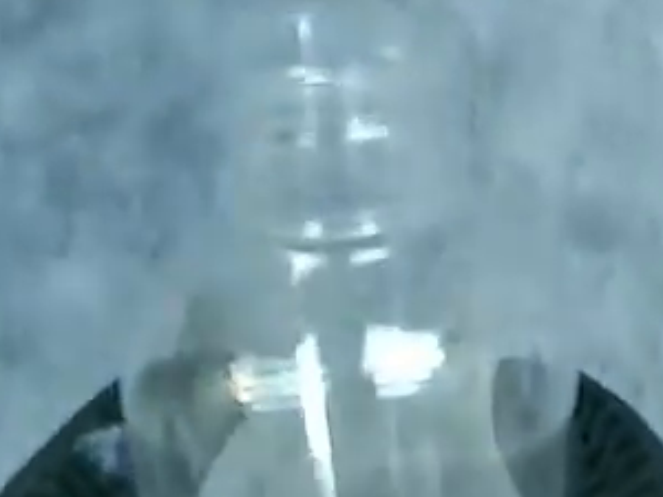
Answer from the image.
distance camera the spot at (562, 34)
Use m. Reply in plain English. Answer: Relative to the camera, the spot at (562, 34) sits at a depth of 0.118 m.
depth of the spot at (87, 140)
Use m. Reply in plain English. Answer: The spot at (87, 140) has a depth from the camera of 0.127 m.
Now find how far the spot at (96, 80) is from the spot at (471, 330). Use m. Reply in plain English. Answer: From the spot at (471, 330) to the spot at (96, 80) it is 0.056 m.
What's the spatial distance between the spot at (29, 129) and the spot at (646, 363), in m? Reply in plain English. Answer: The 3D distance between the spot at (29, 129) and the spot at (646, 363) comes to 0.086 m.
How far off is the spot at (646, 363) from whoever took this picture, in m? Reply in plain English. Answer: Looking through the camera, the spot at (646, 363) is about 0.132 m away.
